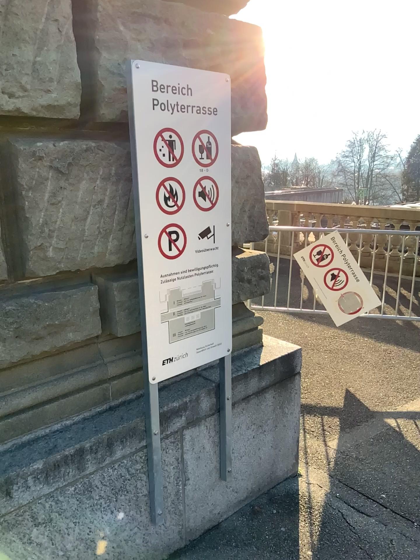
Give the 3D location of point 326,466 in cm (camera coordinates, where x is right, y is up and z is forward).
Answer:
(65, -107, 259)

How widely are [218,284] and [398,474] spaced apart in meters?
1.59

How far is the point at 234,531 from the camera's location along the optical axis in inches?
82.6

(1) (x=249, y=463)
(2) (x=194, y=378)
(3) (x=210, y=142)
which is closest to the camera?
(3) (x=210, y=142)

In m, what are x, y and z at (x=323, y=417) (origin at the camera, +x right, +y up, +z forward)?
(0.78, -0.97, 3.14)

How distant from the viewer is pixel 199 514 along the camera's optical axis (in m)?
2.05

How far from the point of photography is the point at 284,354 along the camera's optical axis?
91.7 inches

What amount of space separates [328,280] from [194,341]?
2.83 metres

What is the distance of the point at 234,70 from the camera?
1972mm

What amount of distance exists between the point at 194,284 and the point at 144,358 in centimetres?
33

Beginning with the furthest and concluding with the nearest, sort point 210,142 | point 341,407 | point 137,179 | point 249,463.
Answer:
point 341,407 → point 249,463 → point 210,142 → point 137,179

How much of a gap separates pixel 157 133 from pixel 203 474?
1436 millimetres

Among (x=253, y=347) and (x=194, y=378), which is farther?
(x=253, y=347)

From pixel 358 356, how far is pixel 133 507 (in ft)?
9.90

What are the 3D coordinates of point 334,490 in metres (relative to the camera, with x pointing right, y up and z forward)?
(0.65, -1.11, 2.39)

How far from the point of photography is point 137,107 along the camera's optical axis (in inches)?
58.2

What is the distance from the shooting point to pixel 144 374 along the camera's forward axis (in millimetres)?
1710

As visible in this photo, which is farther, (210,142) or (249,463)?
(249,463)

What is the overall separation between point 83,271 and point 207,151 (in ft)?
2.07

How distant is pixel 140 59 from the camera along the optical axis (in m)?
1.69

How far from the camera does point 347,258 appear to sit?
14.2 feet

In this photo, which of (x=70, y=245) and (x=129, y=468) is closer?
(x=70, y=245)

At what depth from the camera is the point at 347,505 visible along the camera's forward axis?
90.1 inches
